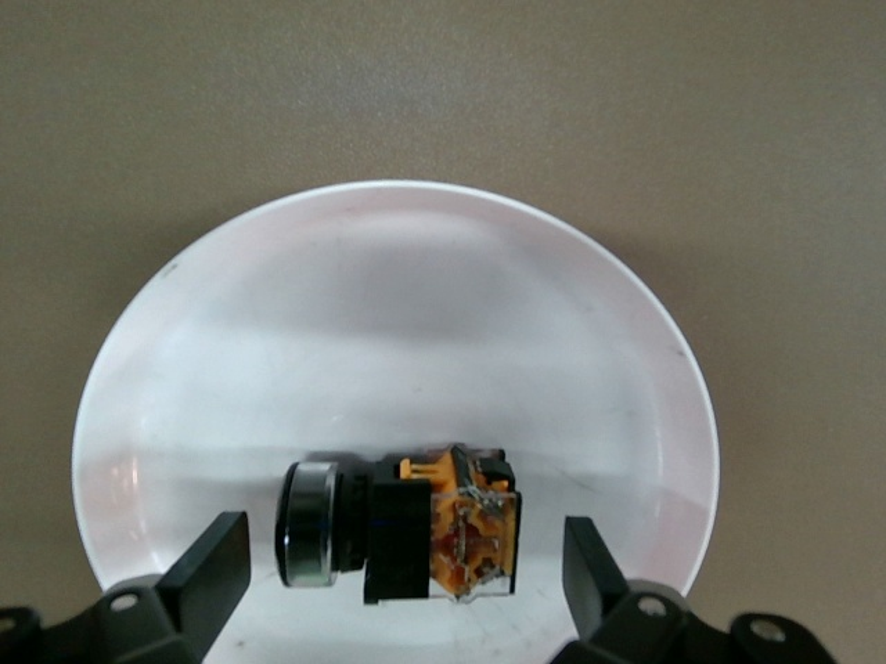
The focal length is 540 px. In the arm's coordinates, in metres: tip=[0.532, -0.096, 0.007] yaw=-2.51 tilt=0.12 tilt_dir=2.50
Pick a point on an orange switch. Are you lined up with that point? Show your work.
Orange switch: pixel (400, 538)
Spot straight below the gripper: (411, 529)
Offset right in the picture ≈ -0.003 m
Offset up in the picture ≈ 0.008 m
Picture right, in the arm's axes = (cos(yaw), sin(yaw)) = (cos(-2.51), sin(-2.51)) = (-0.807, -0.590)
Picture up, in the arm's axes = (-sin(yaw), cos(yaw)) = (0.590, -0.807)
Move = offset right × picture right + offset up × picture up = -0.003 × (-0.807, -0.590) + 0.008 × (0.590, -0.807) = (0.007, -0.005) m
New position = tip + move = (0.532, -0.096) + (0.007, -0.005) = (0.539, -0.101) m
Distance to move = √(0.007² + (-0.005)²) = 0.009 m
Lined up (within 0.02 m)? 0.009 < 0.02, so yes
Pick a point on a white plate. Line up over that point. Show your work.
White plate: pixel (400, 201)
Spot straight below the gripper: (411, 529)
Offset right in the picture ≈ 0.000 m
Offset up in the picture ≈ 0.098 m
Picture right, in the arm's axes = (cos(yaw), sin(yaw)) = (cos(-2.51), sin(-2.51)) = (-0.807, -0.590)
Picture up, in the arm's axes = (-sin(yaw), cos(yaw)) = (0.590, -0.807)
Move = offset right × picture right + offset up × picture up = 0.000 × (-0.807, -0.590) + 0.098 × (0.590, -0.807) = (0.058, -0.079) m
New position = tip + move = (0.532, -0.096) + (0.058, -0.079) = (0.590, -0.175) m
Distance to move = √(0.058² + (-0.079)²) = 0.098 m
Lined up to begin with (within 0.02 m)? 0.098 ≥ 0.02, so no
